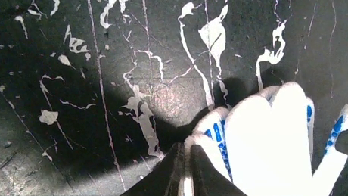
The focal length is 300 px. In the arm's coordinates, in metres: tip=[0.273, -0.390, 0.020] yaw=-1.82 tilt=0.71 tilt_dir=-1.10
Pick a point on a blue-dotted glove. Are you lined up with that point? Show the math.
Blue-dotted glove: at (266, 148)
Going straight down, the gripper lands at: (180, 144)
Error right in the picture: about 0.044 m
Error up in the picture: about -0.008 m
Picture right, in the arm's axes = (cos(yaw), sin(yaw)) = (cos(-1.82), sin(-1.82)) = (-0.247, -0.969)
Picture up, in the arm's axes = (-sin(yaw), cos(yaw)) = (0.969, -0.247)
Move = error right * picture right + error up * picture up = 0.044 * (-0.247, -0.969) + (-0.008) * (0.969, -0.247) = (-0.019, -0.041) m
Goal = tip + move = (0.273, -0.390) + (-0.019, -0.041) = (0.254, -0.431) m
Length of the move = sqrt((-0.019)^2 + (-0.041)^2) = 0.045 m
Lined up (within 0.02 m)? 0.045 >= 0.02, so no
